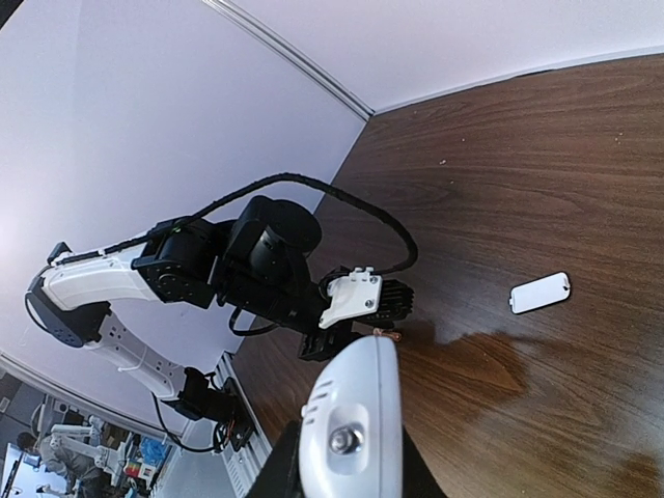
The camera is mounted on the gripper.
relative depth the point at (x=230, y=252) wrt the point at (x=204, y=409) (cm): -27.0
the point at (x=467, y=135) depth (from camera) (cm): 50.6
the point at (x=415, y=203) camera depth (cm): 52.9
